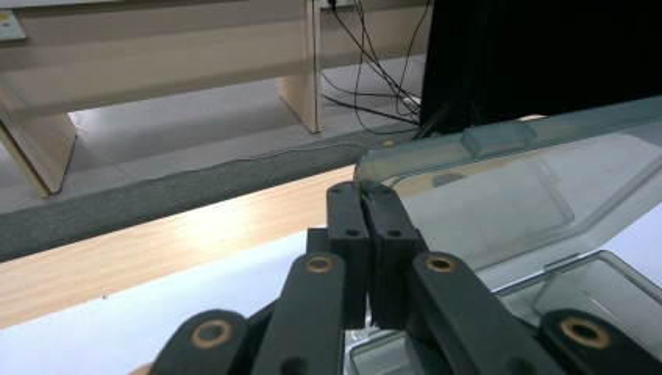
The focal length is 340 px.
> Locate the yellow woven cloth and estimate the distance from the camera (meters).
not visible
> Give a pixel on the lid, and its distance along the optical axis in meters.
(508, 188), 0.16 metres
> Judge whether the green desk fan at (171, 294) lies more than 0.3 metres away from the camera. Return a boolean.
green desk fan not visible
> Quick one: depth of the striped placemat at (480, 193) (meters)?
not visible
